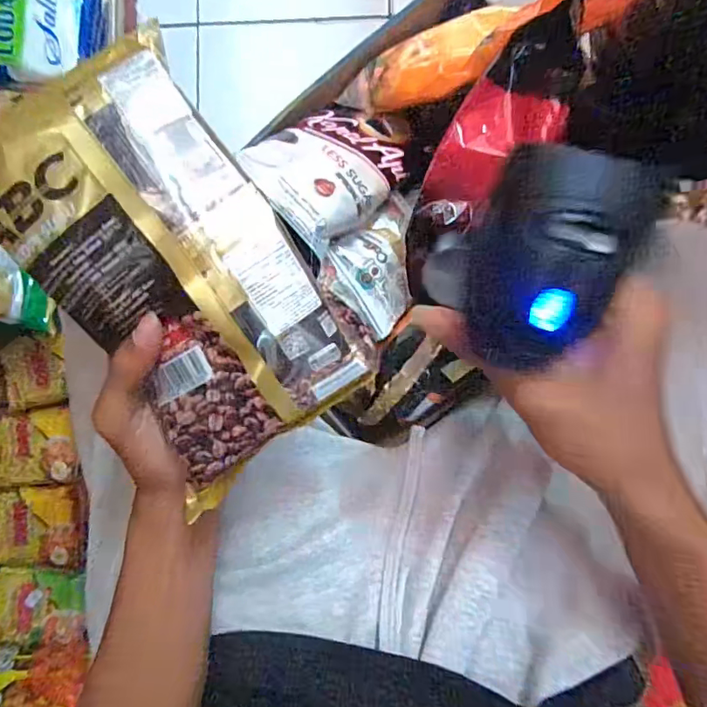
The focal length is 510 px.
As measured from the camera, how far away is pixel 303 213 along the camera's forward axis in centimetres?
36.3

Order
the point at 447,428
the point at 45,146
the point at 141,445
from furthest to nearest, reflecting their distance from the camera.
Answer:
the point at 447,428, the point at 141,445, the point at 45,146

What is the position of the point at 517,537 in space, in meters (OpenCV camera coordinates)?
(0.098, 0.112, 0.334)

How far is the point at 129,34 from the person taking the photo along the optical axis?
0.711 m

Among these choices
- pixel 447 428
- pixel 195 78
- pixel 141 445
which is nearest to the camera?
pixel 141 445

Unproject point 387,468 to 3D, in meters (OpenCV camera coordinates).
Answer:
(0.022, 0.081, 0.377)

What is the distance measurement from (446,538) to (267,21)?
2.507ft

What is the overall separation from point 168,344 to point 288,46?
70.6 centimetres

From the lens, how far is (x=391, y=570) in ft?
1.097

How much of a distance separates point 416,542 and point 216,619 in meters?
0.134

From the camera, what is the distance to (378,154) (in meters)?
0.408

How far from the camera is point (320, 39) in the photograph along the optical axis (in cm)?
75.4

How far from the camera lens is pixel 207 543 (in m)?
0.297

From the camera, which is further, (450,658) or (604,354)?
(450,658)

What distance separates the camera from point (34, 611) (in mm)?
579

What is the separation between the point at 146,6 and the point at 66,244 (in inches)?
28.68

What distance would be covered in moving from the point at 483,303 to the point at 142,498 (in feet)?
0.680

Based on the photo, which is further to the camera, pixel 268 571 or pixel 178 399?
pixel 268 571

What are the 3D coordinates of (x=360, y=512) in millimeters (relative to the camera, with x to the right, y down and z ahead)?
(2, 108, 357)

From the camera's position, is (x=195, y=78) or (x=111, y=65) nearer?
(x=111, y=65)

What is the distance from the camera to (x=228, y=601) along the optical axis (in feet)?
1.053

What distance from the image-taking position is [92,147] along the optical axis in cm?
21.0

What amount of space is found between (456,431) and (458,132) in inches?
8.51
